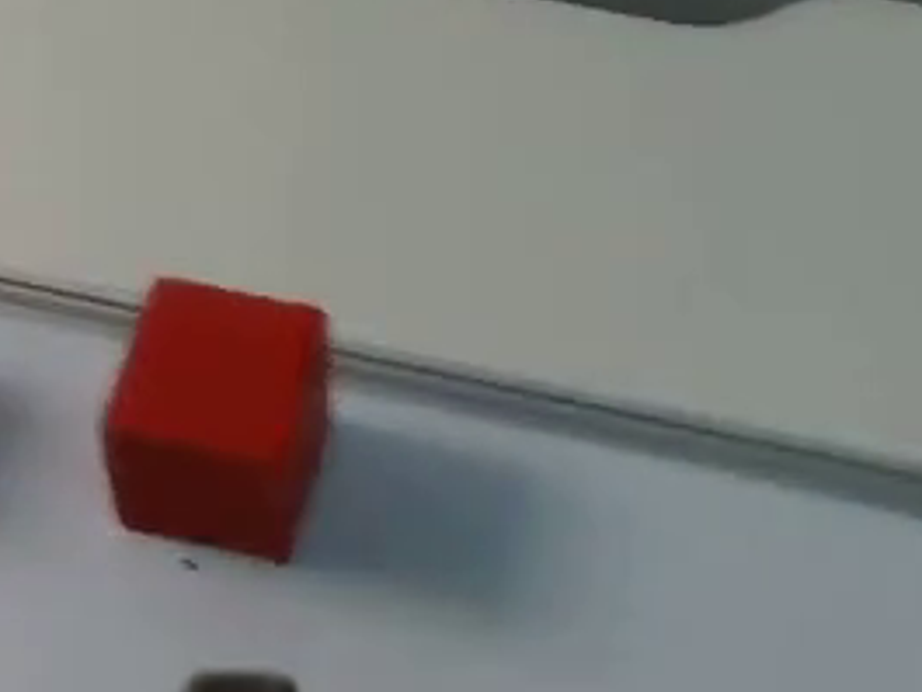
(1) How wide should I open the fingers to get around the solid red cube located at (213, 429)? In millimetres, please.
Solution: It's about 57 millimetres across.
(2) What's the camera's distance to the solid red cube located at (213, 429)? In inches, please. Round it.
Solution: Close to 21 inches.
